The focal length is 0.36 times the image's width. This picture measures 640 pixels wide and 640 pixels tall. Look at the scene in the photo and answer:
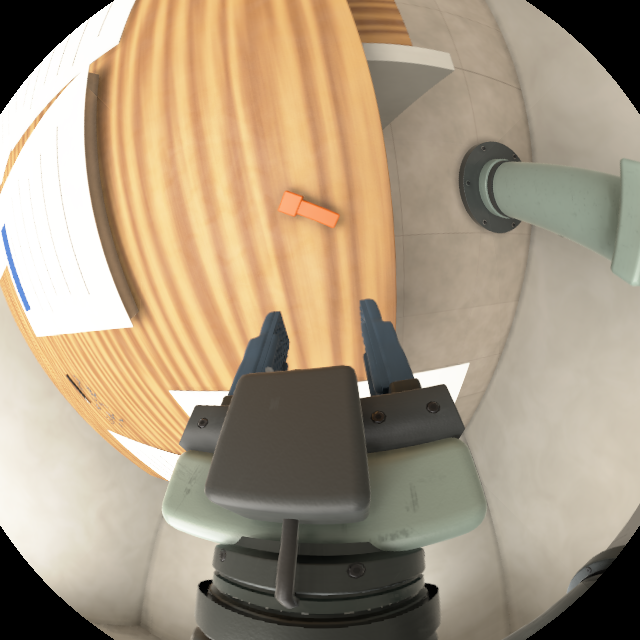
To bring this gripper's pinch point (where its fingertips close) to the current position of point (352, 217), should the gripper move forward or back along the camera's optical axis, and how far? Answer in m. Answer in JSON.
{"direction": "forward", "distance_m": 0.096}

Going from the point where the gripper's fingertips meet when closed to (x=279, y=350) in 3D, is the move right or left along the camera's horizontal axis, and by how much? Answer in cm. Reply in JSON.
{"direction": "left", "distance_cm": 2.7}

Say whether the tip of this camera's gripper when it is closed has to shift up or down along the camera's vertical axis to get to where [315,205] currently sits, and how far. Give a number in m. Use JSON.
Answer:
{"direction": "up", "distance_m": 0.130}

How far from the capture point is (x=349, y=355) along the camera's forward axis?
368mm

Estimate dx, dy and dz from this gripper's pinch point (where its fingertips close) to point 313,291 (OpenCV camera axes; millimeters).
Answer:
(-11, -40, 150)

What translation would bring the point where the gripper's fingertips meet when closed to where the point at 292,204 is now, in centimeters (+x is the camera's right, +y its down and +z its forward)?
(-3.2, -13.0, 7.4)

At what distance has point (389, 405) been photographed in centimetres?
6.6

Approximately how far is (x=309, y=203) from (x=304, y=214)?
0.046 ft

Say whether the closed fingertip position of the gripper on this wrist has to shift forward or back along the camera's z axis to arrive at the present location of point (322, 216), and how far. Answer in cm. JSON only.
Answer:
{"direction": "forward", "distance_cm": 8.3}

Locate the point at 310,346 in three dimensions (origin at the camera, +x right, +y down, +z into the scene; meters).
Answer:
(-0.015, 0.042, 0.359)

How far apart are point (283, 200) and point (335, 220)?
0.063 meters

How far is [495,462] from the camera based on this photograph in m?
1.283

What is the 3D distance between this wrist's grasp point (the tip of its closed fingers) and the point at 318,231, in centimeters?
15.2

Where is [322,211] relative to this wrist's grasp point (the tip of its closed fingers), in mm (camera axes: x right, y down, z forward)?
(1, -124, 80)

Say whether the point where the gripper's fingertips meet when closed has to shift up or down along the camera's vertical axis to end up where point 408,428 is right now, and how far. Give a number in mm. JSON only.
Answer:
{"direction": "down", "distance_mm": 30}

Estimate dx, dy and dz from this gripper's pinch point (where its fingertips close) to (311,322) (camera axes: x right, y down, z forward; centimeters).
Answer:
(-1.4, 0.2, 17.7)

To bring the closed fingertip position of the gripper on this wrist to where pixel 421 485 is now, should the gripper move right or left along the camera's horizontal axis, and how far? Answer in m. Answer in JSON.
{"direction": "right", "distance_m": 0.023}

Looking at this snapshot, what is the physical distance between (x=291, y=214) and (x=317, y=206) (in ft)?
0.101

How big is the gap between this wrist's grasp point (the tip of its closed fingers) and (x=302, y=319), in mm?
177

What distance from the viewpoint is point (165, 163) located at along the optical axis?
0.205 metres
